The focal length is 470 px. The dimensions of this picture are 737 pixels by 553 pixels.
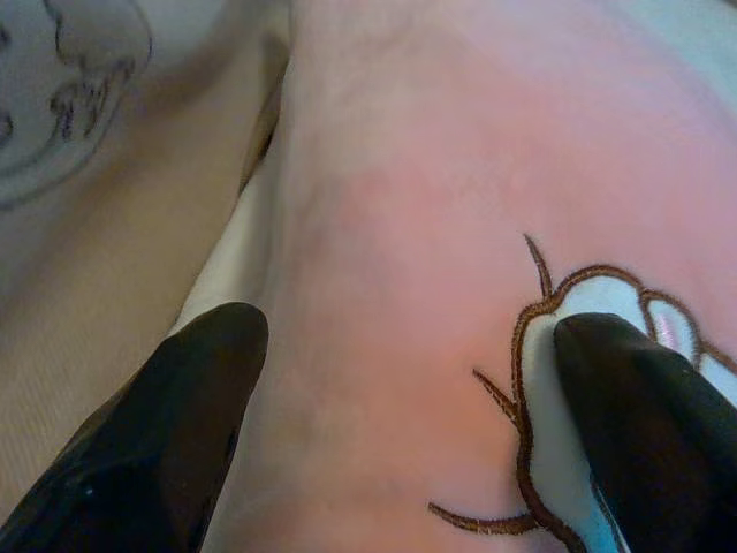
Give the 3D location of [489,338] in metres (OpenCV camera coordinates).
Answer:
(0.027, 0.014, 0.103)

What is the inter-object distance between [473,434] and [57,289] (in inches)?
6.60

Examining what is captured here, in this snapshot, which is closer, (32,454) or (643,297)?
(643,297)

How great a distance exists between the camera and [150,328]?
212mm

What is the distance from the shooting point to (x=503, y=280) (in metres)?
0.11

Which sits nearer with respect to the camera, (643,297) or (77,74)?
(643,297)

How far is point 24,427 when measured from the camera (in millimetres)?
165

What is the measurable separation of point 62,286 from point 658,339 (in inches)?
7.98

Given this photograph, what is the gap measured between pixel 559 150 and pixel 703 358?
66mm

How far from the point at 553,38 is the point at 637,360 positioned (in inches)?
5.40

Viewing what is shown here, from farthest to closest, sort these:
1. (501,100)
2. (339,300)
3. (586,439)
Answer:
(501,100)
(339,300)
(586,439)

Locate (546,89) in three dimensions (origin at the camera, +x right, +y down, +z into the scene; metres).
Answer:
(0.056, -0.060, 0.147)

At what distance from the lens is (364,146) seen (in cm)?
13.7

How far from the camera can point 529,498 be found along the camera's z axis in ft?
0.29

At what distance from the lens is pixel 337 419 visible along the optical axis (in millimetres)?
95

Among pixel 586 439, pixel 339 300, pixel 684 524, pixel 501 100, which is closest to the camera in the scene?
pixel 684 524

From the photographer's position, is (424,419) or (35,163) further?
(35,163)

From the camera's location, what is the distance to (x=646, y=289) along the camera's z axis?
11.6 cm

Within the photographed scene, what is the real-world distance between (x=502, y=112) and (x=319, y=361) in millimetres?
93

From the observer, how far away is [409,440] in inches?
3.65

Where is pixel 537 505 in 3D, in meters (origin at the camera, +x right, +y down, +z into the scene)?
(0.032, 0.044, 0.089)

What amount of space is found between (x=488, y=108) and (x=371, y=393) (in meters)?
0.09

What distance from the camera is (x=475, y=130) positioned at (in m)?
0.14
